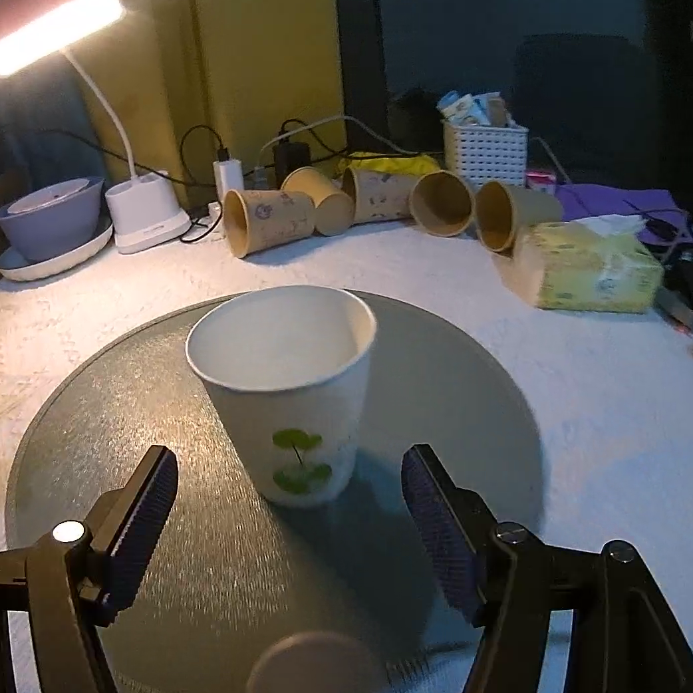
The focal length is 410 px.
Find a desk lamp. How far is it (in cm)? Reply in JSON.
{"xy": [145, 208], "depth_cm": 49.7}
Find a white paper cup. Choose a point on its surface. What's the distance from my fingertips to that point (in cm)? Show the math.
Where the fingertips would meet: at (294, 455), depth ≈ 12.9 cm
White paper cup: at (281, 358), depth ≈ 18.6 cm
Forward = object depth - fingertip depth = 18.6 - 12.9 = 5.7 cm
Right of the fingertips ≈ -0.5 cm
Down from the fingertips ≈ -2.9 cm
Straight-line distance = sqrt(forward^2 + right^2 + down^2) = sqrt(5.7^2 + (-0.5)^2 + (-2.9)^2) = 6.4 cm
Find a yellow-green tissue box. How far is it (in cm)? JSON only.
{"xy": [566, 265], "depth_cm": 25.9}
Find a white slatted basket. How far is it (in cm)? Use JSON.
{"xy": [481, 154], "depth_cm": 42.4}
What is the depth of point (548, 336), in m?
0.26
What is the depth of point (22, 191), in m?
0.52
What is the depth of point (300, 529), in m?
0.17
